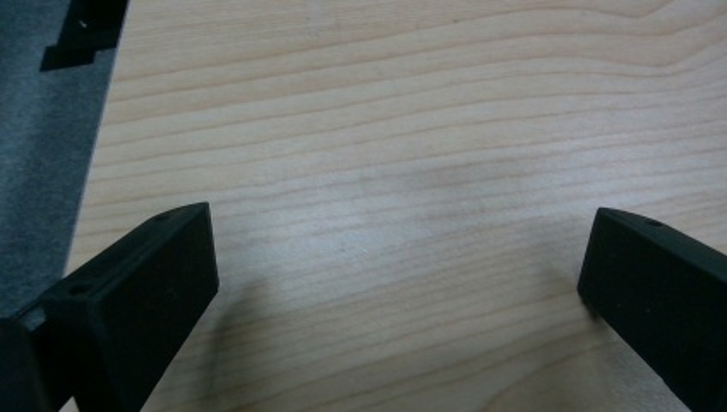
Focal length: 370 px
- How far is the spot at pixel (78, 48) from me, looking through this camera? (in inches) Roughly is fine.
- Roughly 41 inches.
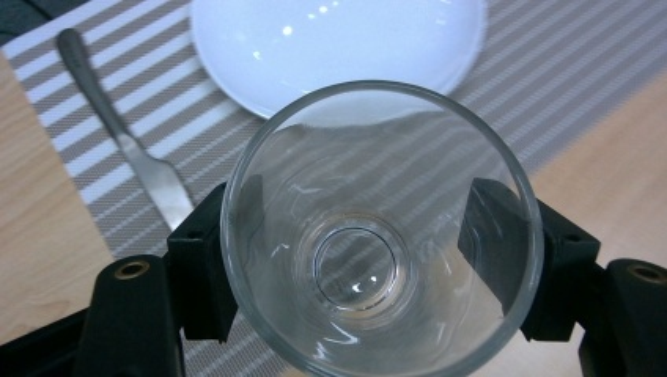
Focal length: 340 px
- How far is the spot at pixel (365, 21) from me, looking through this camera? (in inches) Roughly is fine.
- Roughly 10 inches.
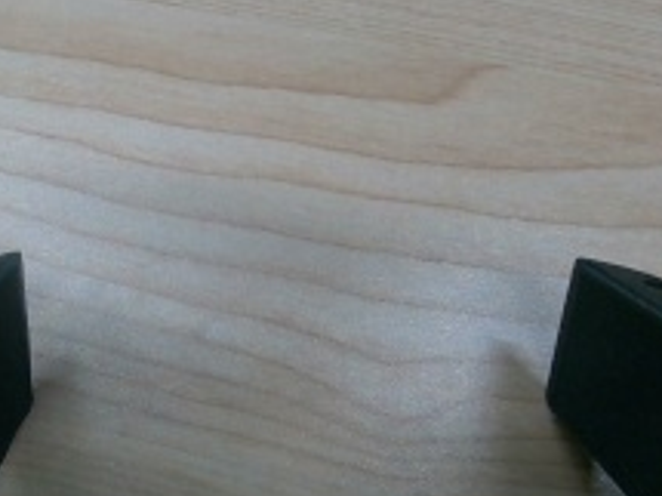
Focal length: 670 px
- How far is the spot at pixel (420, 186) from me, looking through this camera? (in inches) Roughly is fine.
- Roughly 6 inches.
